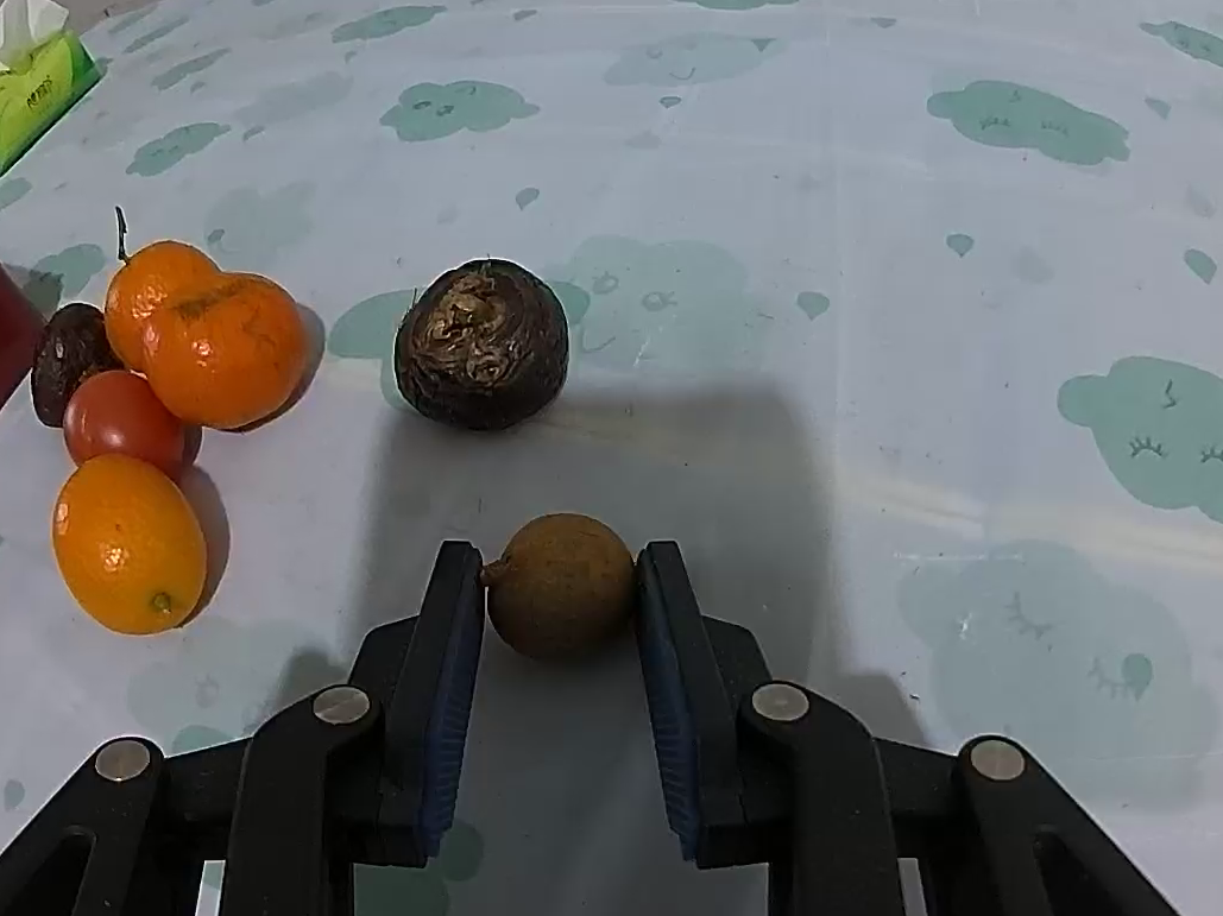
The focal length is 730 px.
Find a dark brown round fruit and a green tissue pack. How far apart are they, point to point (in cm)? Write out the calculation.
Dark brown round fruit: pixel (480, 358), depth ≈ 14.6 cm
Green tissue pack: pixel (31, 74), depth ≈ 41.4 cm
Offset across the image ≈ 44.8 cm
Depth offset = 41.4 − 14.6 = 26.8 cm
Straight-line distance = √(offset across the image² + depth offset²) = √(44.8² + 26.8²) = 52.2 cm
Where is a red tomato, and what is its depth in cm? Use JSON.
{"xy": [111, 411], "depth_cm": 15.4}
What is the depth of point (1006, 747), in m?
0.06
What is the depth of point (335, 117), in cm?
28.4
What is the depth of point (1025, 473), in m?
0.12
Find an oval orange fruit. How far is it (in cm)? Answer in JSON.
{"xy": [131, 545], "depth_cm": 12.6}
